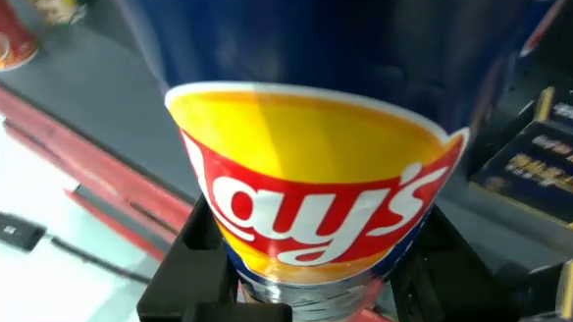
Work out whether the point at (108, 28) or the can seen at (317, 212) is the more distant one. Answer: The point at (108, 28)
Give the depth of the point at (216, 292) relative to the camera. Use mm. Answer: 70 mm
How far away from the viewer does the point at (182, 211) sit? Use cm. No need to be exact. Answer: 33 cm
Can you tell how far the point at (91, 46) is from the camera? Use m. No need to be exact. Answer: 0.44 m
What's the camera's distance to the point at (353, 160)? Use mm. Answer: 46 mm
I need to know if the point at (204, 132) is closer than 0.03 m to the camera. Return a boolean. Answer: False
